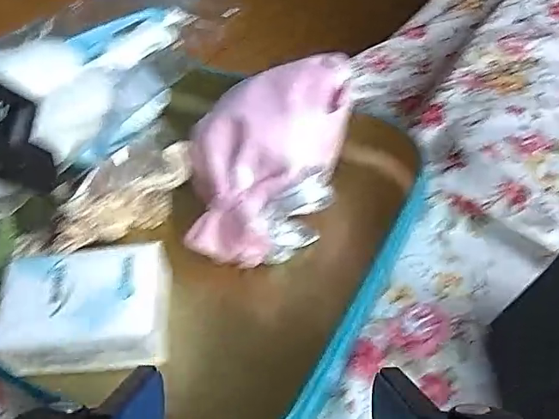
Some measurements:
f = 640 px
Sweeping a ruler's edge bottom-to-top across the picture, which object does it meet first, the pink pouch or the white tissue pack?
Options: the white tissue pack | the pink pouch
the white tissue pack
If the arm picks up objects in order from the left of the image to the right, which does it grab first, the pink pouch or the white tissue pack?
Options: the white tissue pack | the pink pouch
the white tissue pack
To widen the gap between the pink pouch and the white tissue pack by moving only the pink pouch, should it be shoved left or right in the image?
Options: left | right
right
